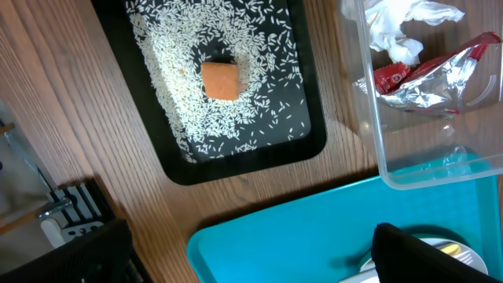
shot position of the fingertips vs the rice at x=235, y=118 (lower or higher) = lower
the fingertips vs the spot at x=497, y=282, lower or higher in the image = higher
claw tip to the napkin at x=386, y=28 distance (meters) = 0.221
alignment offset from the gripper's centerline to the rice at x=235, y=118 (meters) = left 0.020 and down 0.036
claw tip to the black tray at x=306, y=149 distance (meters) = 0.212
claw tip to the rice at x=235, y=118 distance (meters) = 0.219
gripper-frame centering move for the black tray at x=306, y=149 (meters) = right 0.063 and down 0.066
